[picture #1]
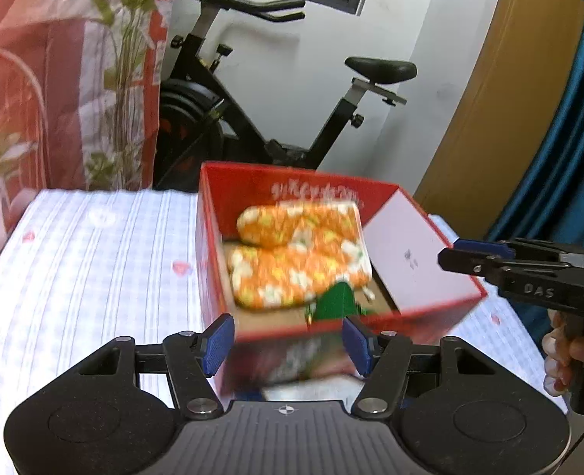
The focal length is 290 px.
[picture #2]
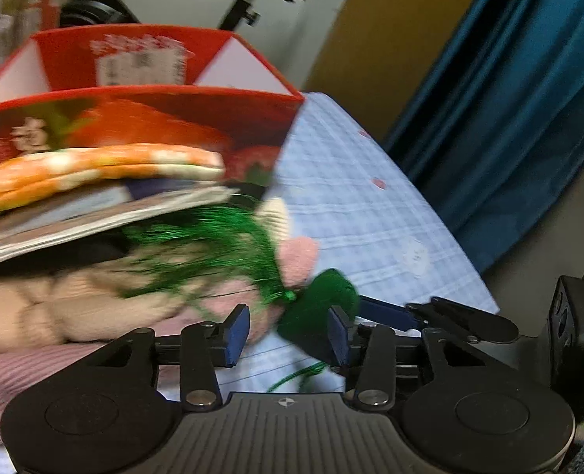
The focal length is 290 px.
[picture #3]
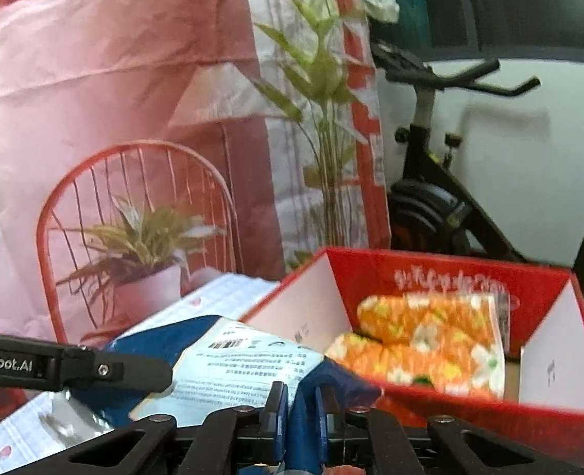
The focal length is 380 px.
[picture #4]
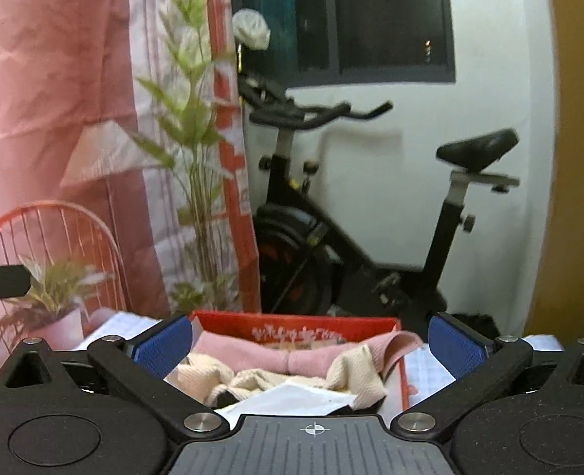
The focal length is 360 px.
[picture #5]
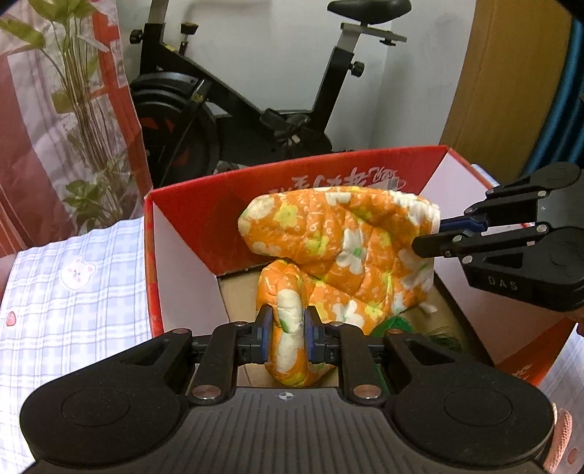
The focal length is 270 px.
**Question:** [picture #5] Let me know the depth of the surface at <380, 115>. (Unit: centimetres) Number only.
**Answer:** 104.1

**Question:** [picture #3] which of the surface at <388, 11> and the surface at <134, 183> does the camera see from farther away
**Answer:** surface at <388, 11>

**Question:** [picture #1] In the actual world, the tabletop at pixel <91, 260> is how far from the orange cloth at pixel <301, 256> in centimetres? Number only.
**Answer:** 29.3

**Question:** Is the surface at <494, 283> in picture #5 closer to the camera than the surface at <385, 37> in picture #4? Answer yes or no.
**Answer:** yes

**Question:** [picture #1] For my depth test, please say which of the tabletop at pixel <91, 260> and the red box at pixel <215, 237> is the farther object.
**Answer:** tabletop

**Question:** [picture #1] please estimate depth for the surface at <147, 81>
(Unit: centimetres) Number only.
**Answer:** 69.2

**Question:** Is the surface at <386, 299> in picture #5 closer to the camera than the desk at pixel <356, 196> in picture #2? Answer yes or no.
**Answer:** yes

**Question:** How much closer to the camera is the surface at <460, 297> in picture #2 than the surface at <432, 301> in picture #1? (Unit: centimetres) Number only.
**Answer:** 5.6

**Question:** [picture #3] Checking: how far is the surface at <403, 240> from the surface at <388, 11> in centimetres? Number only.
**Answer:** 96.7

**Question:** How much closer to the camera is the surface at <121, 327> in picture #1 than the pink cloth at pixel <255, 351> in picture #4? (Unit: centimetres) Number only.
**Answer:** 19.9

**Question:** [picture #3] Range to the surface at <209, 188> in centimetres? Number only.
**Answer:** 76.8

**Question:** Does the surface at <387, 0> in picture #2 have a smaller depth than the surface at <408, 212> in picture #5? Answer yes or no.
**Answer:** no

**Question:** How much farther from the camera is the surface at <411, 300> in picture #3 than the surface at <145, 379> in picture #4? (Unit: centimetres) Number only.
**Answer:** 36.4

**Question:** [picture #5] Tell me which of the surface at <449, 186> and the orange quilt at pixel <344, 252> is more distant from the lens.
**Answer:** surface at <449, 186>

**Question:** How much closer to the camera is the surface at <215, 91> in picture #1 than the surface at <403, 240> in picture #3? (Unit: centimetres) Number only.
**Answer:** 31.9

